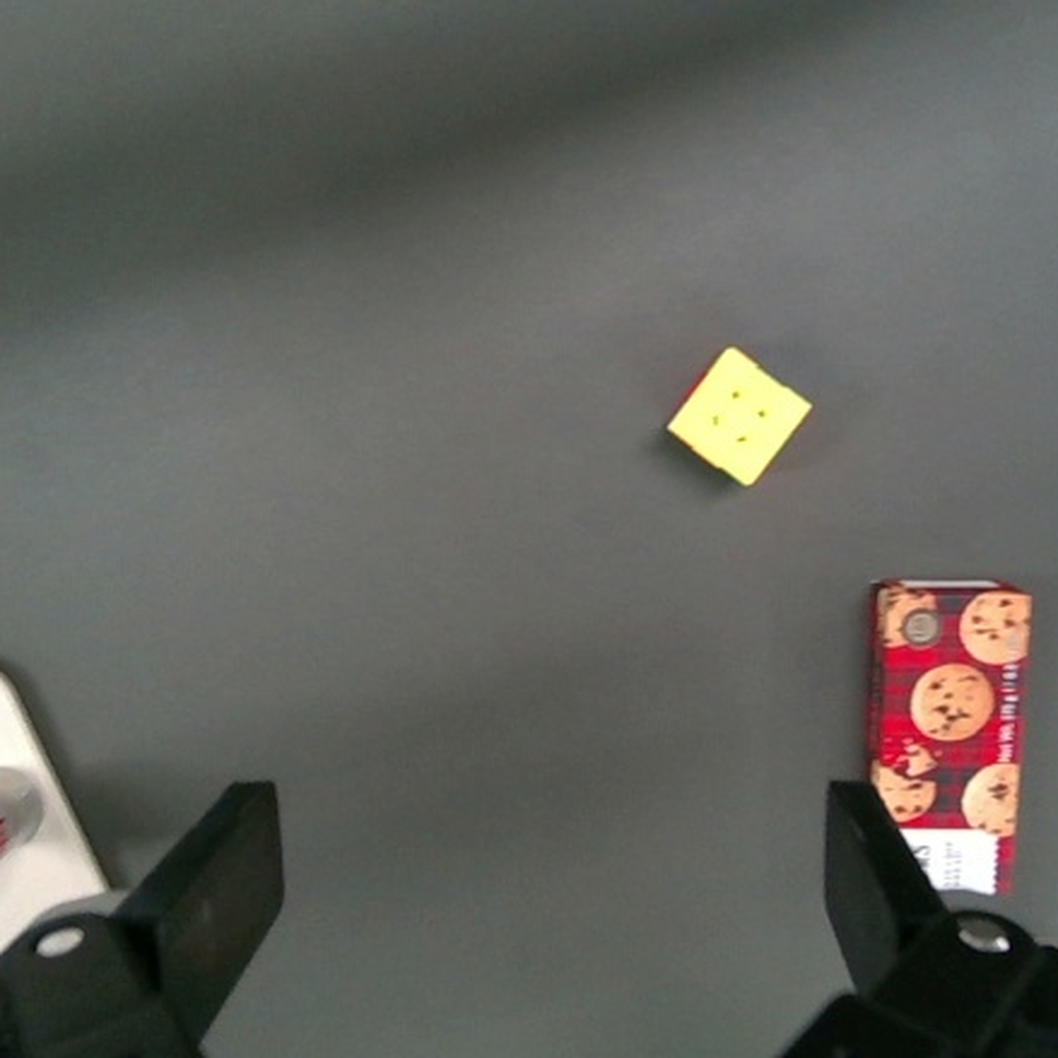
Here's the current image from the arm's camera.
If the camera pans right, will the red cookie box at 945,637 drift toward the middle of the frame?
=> yes
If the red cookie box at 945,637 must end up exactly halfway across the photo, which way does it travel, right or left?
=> left
